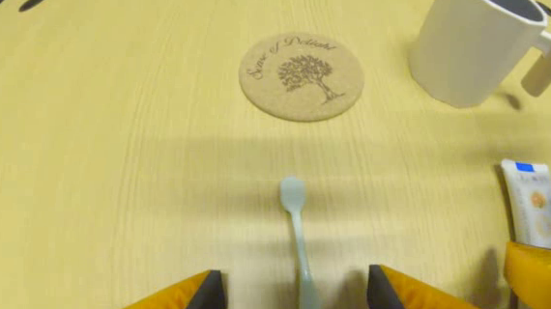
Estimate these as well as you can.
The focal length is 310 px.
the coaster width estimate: 9.7 cm.
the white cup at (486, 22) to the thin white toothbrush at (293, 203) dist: 17.9 cm.
